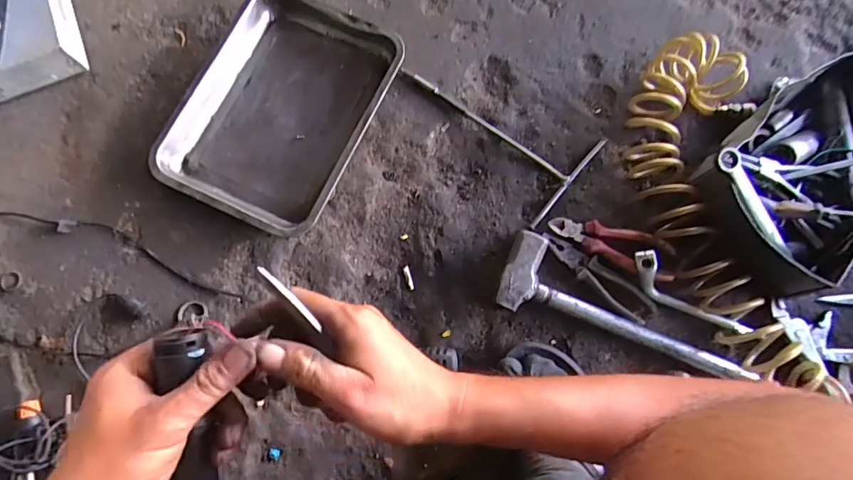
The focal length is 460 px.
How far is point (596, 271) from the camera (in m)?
0.633
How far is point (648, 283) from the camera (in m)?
0.598
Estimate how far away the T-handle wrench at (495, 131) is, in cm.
70.7
